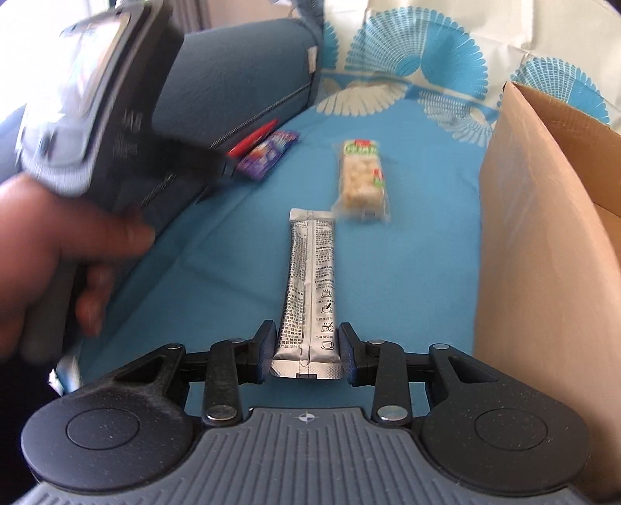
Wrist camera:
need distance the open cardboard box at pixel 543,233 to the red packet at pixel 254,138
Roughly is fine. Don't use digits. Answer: Thirty-two centimetres.
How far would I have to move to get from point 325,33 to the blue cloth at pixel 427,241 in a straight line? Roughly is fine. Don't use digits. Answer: Forty-eight centimetres.
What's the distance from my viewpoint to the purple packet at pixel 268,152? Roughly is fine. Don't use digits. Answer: Thirty-three centimetres.
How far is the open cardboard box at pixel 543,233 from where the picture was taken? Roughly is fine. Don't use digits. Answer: Ten centimetres.
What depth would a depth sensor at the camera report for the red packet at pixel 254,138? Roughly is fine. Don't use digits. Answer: Thirty-three centimetres.
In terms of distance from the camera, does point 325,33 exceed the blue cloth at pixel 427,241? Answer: Yes.
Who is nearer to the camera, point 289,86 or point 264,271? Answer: Point 264,271.
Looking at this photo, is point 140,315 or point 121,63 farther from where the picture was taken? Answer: Point 140,315.
